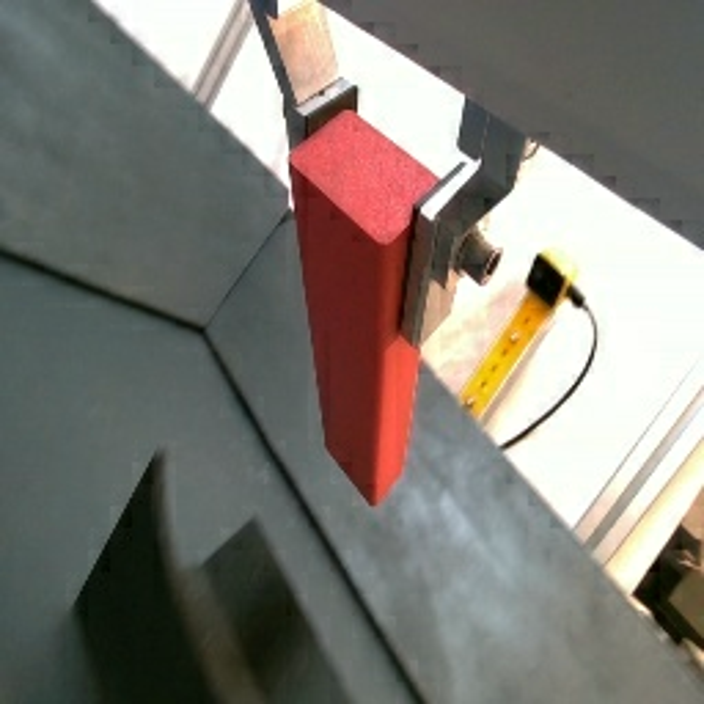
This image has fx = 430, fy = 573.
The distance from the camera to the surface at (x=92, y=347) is 353 millimetres.
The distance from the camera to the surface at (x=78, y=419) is 290 millimetres.
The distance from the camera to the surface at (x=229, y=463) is 385 millimetres.
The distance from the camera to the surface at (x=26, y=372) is 284 millimetres.
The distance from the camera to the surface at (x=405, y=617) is 366 millimetres.
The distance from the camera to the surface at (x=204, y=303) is 521 millimetres.
